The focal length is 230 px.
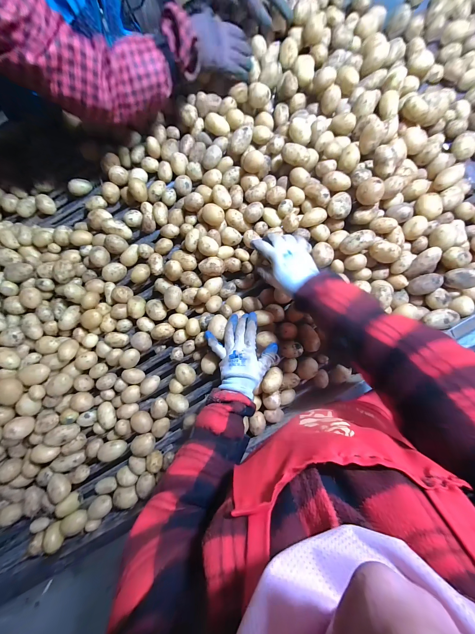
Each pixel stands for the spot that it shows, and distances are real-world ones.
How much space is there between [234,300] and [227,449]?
30.6cm

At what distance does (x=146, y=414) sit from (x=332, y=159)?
0.73 m

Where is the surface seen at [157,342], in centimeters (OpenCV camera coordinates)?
(-20.2, 6.4, 57.8)

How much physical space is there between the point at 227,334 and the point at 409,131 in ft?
1.93

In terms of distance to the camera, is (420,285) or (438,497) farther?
(420,285)

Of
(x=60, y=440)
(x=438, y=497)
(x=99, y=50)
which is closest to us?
(x=438, y=497)

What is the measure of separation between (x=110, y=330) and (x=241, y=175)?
491 mm

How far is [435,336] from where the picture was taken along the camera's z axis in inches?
11.85

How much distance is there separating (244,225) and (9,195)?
59.6 centimetres

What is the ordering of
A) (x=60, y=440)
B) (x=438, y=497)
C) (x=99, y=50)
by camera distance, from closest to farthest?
1. (x=438, y=497)
2. (x=99, y=50)
3. (x=60, y=440)

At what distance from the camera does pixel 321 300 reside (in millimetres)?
366

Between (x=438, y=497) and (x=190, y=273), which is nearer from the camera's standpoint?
(x=438, y=497)

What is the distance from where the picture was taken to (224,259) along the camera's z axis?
548 millimetres

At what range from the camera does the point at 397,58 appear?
52.1 centimetres

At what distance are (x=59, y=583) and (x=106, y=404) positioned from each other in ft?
6.85

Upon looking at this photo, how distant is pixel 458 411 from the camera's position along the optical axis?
22.4 centimetres

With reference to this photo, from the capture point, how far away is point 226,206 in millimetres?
525

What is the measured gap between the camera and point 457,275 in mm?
465

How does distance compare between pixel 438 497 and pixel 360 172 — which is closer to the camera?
pixel 438 497

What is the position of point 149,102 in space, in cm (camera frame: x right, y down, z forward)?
(-17.9, -43.5, 46.5)

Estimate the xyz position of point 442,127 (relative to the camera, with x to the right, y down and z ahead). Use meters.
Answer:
(0.477, -0.441, 0.534)

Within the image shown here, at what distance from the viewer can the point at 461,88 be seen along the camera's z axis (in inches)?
21.70

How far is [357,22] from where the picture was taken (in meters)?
0.55
